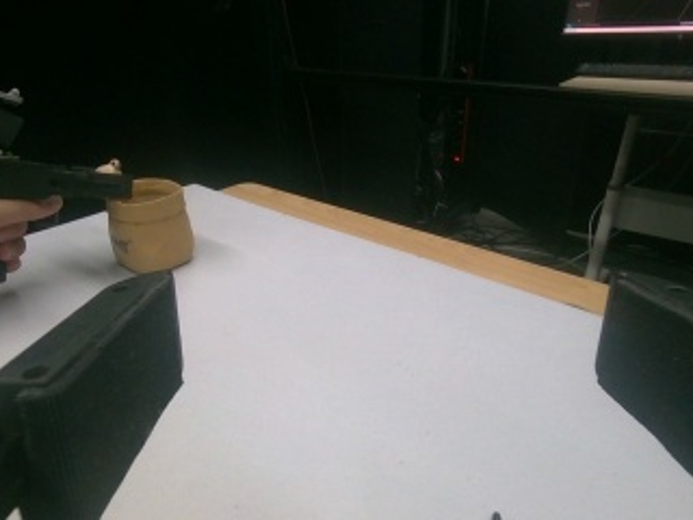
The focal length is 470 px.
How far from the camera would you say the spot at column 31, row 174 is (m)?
0.378 meters
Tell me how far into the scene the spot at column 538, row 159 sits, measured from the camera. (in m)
1.834 meters
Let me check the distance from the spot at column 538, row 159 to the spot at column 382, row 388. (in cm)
173.8 centimeters
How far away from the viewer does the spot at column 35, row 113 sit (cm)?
102.6 centimeters
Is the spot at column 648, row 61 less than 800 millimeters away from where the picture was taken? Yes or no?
No
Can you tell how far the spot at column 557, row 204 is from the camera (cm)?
181.7 centimeters
